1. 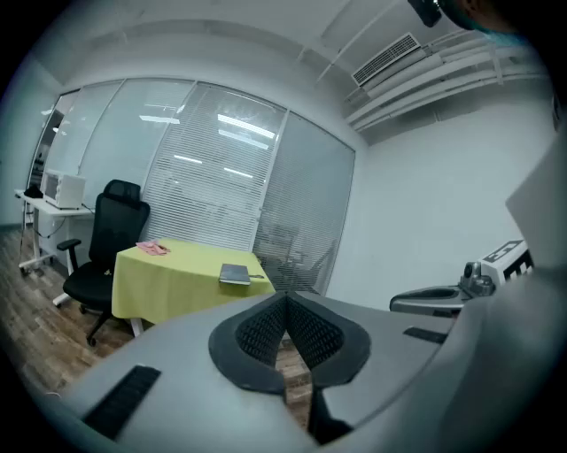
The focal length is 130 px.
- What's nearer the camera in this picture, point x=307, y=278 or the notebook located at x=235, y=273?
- The notebook located at x=235, y=273
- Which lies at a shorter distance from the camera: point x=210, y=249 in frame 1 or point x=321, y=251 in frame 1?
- Point x=210, y=249 in frame 1
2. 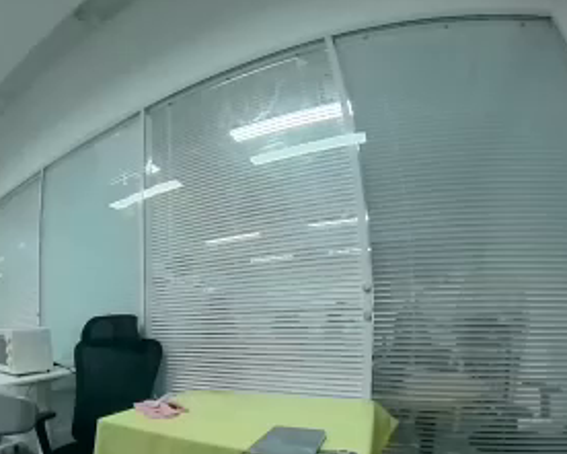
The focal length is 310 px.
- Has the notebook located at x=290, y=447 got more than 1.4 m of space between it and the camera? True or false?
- False
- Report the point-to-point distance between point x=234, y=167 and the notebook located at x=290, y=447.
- Approximately 1.23 m
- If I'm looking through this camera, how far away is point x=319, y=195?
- Approximately 1.35 m
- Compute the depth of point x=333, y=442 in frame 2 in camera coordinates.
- Approximately 0.62 m
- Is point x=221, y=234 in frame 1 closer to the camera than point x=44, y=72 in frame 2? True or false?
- True
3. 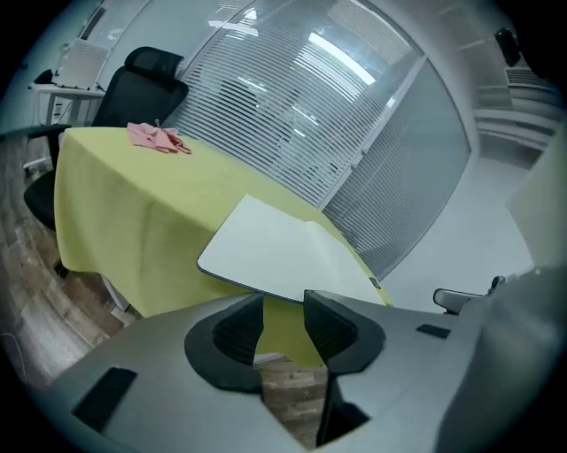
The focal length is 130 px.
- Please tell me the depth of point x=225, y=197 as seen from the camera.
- Approximately 0.20 m
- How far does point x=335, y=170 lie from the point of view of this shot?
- Approximately 0.67 m
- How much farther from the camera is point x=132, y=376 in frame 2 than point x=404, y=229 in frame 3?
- 0.31 m
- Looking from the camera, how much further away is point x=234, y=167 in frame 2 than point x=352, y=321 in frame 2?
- Approximately 0.34 m
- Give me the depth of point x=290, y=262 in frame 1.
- Approximately 1.39 m
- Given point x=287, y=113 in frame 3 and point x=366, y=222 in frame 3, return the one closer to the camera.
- Point x=287, y=113 in frame 3
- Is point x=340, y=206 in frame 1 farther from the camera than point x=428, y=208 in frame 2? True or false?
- True
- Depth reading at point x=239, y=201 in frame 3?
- Approximately 0.21 m
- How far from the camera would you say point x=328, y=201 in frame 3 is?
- Approximately 0.74 m
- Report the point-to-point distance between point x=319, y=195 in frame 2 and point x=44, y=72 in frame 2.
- Approximately 2.88 m
